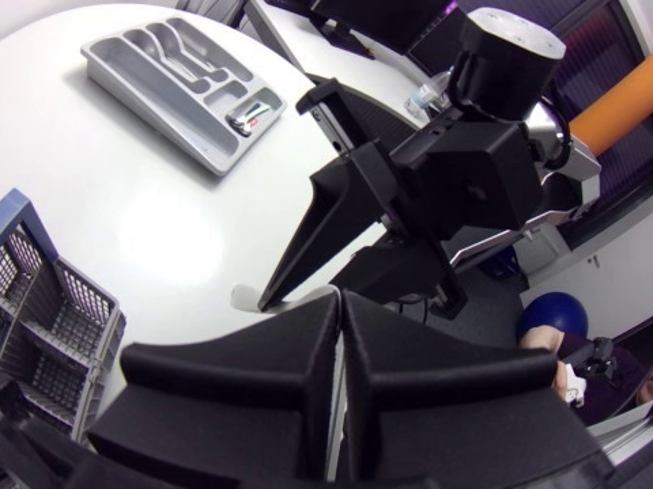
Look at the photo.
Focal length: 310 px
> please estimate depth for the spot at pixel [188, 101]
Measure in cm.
43.7 cm
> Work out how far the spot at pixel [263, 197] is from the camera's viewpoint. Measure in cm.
49.4 cm
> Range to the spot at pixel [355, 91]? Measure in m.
0.985 m
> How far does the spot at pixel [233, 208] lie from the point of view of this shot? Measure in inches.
17.6 in
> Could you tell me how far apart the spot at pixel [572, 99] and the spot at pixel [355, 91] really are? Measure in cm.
244.9 cm
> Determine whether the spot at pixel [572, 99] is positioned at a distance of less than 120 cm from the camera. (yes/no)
No
